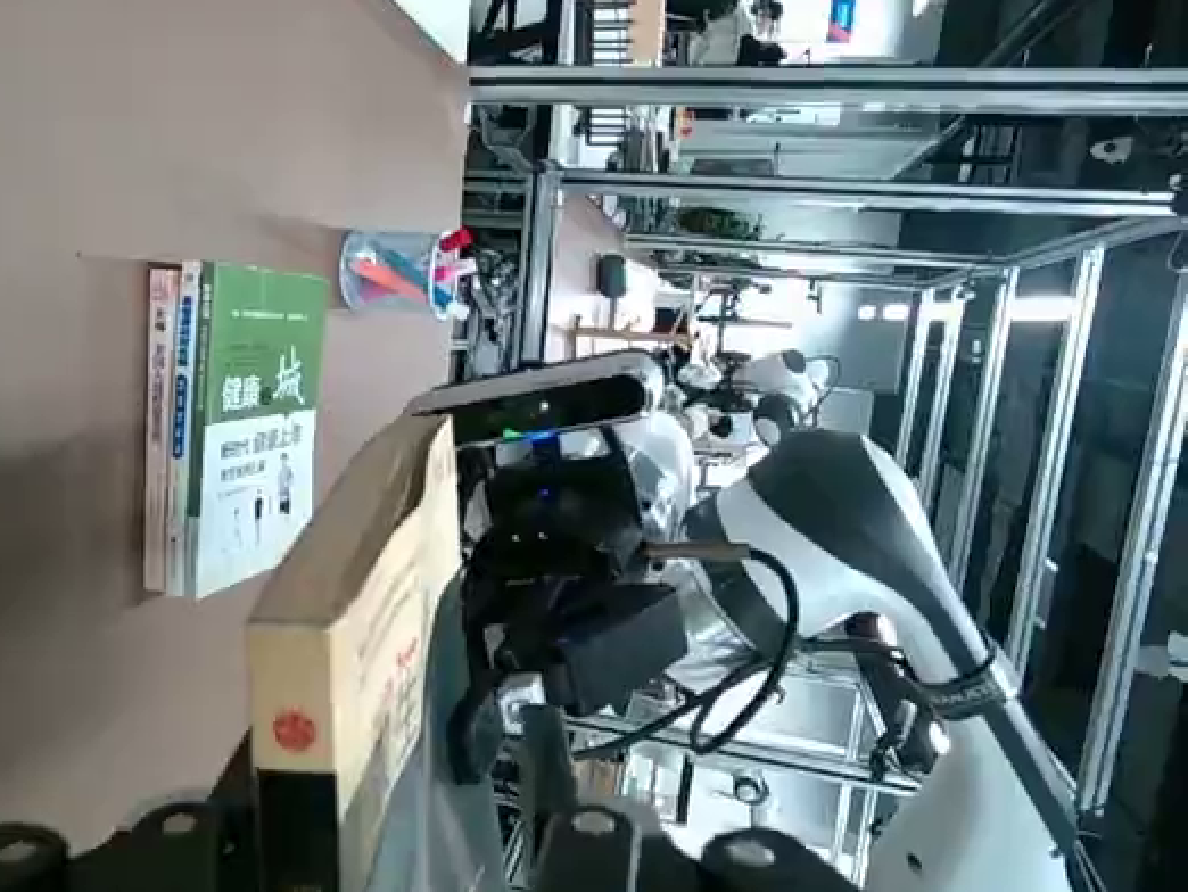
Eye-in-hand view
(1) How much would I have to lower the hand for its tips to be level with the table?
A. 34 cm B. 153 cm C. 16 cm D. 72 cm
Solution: A.
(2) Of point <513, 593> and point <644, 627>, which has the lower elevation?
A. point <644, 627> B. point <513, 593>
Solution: B.
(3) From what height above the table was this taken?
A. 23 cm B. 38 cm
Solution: B.
